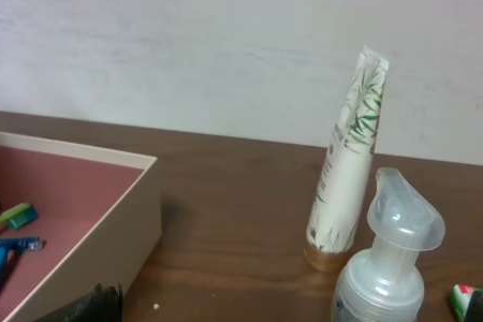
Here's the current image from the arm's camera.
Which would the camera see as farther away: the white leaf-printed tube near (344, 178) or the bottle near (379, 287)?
The white leaf-printed tube is deeper.
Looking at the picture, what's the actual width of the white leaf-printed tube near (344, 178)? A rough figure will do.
My estimate is 4 cm.
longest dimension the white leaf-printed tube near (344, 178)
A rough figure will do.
That's around 21 cm.
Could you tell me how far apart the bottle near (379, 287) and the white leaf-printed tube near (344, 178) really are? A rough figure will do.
Looks like 14 cm.
